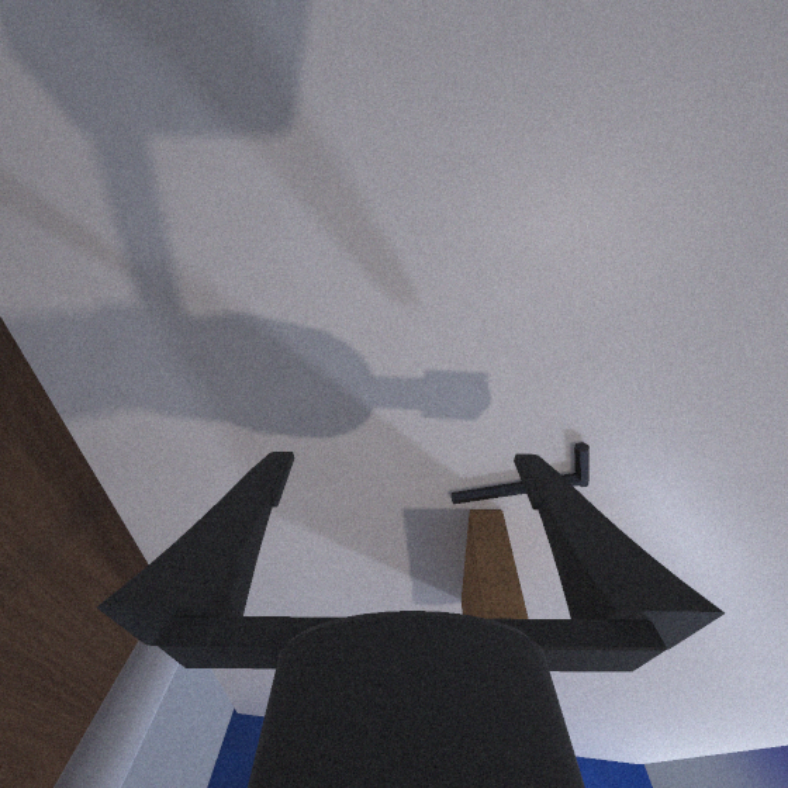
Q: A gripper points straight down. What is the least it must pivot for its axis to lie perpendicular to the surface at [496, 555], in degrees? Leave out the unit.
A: 90
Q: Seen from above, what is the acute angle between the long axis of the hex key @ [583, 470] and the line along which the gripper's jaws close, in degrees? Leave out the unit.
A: 20
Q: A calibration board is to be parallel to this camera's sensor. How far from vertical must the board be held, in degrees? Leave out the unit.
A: 53
